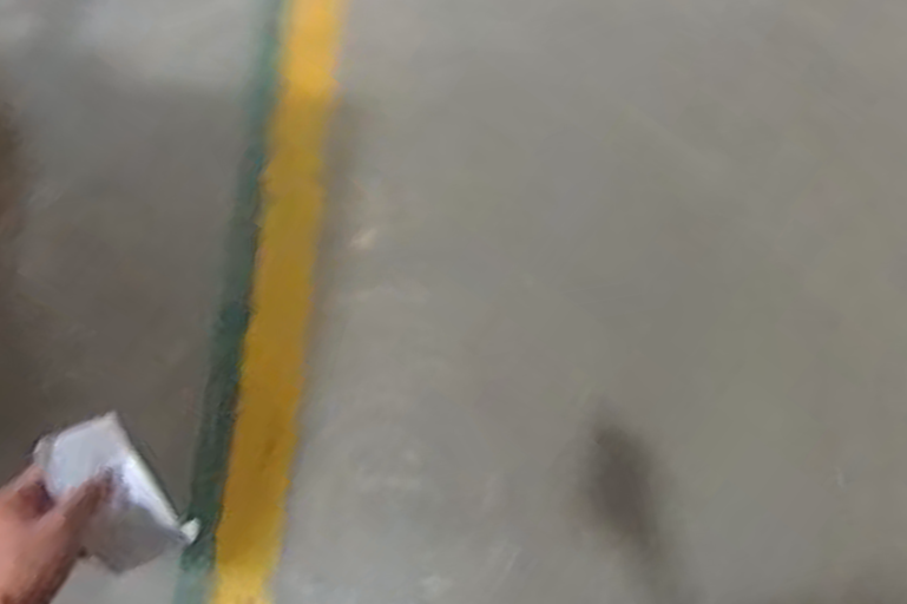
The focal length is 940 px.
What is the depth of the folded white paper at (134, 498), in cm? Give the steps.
Edges: (60, 431), (157, 558)
Real span: about 11.5 cm
Span in the image = sqrt((157 - 60)^2 + (558 - 431)^2) = 160 px
Depth = focal length * real span / span in the image = 940 * 11.5 / 160 = 67.6 cm
